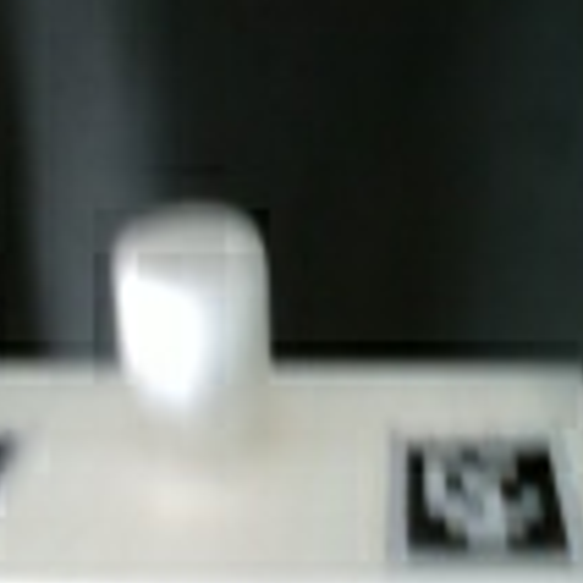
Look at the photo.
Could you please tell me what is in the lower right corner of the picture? A square black-and-white patterned marker
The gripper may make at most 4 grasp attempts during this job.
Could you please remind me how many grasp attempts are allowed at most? At most 4 grasp attempts are allowed.
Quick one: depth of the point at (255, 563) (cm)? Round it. about 10 centimetres
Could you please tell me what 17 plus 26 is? 17 plus 26 is 43.
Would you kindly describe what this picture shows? A blurry, shiny white rounded cylinder stands on a pale flat surface near a square black-and-white marker, with a dark background behind.
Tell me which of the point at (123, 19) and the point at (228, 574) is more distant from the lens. the point at (123, 19)
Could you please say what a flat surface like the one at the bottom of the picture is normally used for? It is normally used for resting things on.
